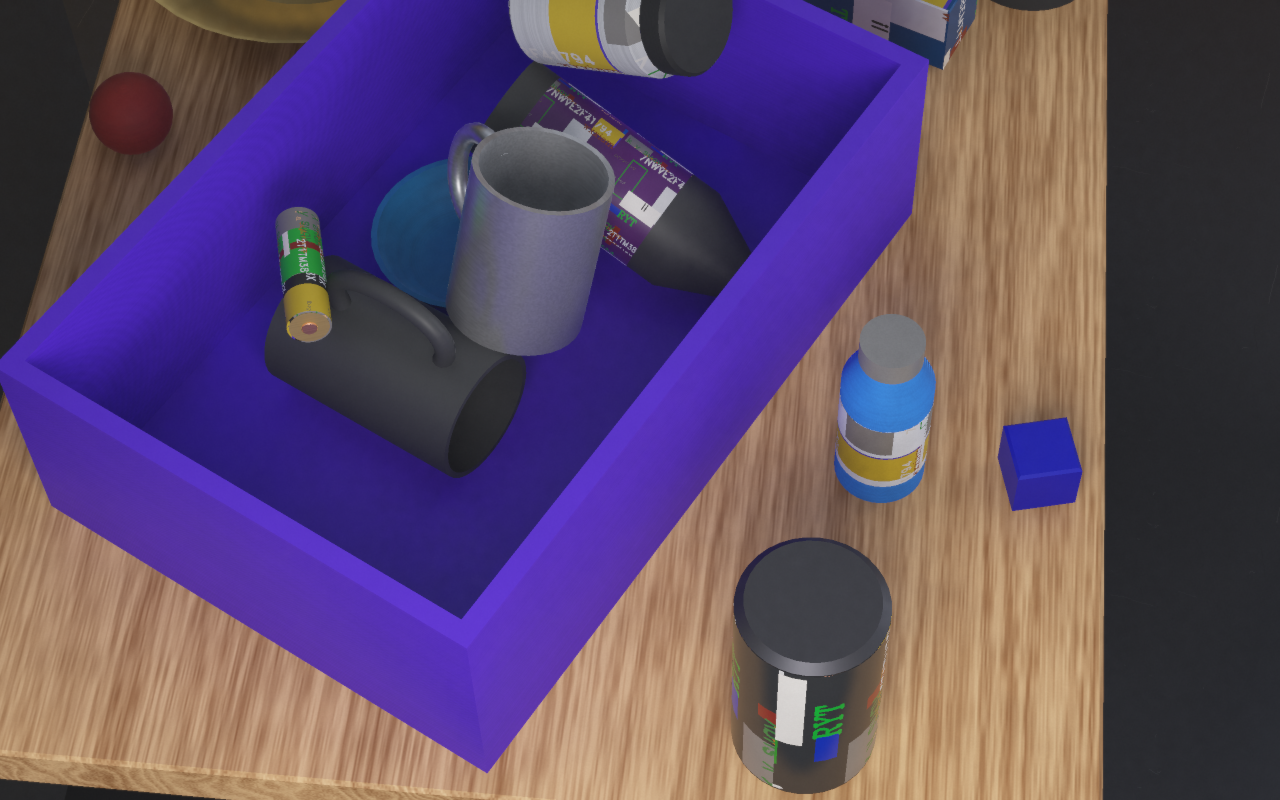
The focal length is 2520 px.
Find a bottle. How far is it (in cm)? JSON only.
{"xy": [885, 411], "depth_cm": 114.8}
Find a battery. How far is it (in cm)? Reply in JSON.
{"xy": [303, 275], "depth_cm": 116.9}
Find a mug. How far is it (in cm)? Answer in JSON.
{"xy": [401, 371], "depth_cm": 118.0}
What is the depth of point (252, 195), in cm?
122.7
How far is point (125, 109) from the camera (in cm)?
130.6
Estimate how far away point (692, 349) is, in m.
1.118
